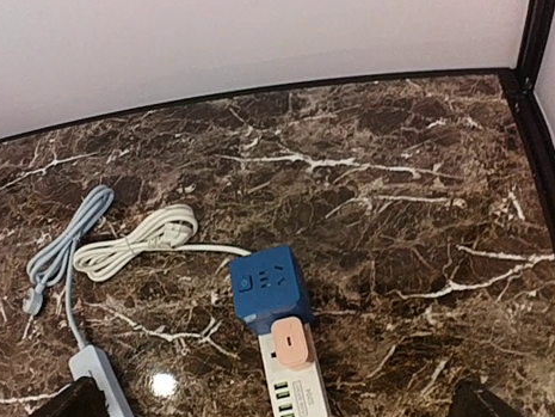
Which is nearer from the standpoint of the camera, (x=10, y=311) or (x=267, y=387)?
(x=267, y=387)

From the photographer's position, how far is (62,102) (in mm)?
697

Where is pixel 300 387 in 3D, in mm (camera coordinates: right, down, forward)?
(21, 167, 357)

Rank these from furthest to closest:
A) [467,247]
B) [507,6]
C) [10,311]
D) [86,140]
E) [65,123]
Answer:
[65,123] > [86,140] > [10,311] > [507,6] > [467,247]

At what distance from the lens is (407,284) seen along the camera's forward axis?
0.413 m

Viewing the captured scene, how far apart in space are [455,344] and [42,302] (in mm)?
533

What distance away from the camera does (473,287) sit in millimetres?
393

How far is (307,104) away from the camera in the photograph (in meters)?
0.581

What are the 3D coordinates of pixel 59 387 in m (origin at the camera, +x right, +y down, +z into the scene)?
(-0.278, 0.230, 0.438)

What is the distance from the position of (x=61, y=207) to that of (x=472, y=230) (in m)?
0.594

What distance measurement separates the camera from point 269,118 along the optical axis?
23.01 inches

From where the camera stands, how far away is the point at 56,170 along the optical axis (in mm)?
651

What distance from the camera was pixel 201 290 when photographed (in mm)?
468

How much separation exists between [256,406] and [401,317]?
175 millimetres

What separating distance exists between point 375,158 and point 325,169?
0.065 m

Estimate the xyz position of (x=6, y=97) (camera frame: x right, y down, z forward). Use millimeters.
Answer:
(-551, -222, 685)

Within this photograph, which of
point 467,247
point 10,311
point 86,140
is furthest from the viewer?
point 86,140

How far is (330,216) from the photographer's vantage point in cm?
47.8

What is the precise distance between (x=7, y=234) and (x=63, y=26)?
1.186 feet

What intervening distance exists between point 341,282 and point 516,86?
40.6 centimetres

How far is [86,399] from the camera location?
0.085 meters

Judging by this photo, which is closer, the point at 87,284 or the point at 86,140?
the point at 87,284

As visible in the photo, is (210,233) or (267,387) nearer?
(267,387)
